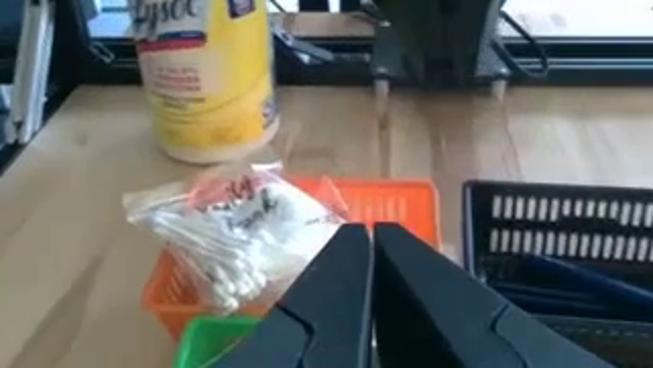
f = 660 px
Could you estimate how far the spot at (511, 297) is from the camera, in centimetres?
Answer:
That's 39.4 centimetres.
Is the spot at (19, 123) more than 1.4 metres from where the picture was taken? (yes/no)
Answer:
No.
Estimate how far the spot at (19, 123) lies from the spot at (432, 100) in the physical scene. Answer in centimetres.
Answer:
The distance is about 37.3 centimetres.
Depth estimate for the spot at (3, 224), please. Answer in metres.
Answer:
The spot at (3, 224) sits about 0.483 metres away.
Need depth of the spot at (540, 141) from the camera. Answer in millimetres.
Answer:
I'd estimate 544 millimetres.
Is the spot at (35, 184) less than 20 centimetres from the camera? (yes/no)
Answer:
No.
